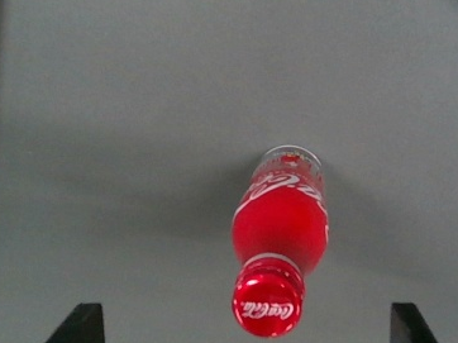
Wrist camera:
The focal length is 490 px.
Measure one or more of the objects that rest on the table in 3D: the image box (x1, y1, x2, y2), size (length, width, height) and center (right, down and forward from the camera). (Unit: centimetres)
red Coca-Cola bottle: [232, 146, 328, 337]; [4.7, 4.1, 18.8]; [3.1, 1.9, 27.8] cm

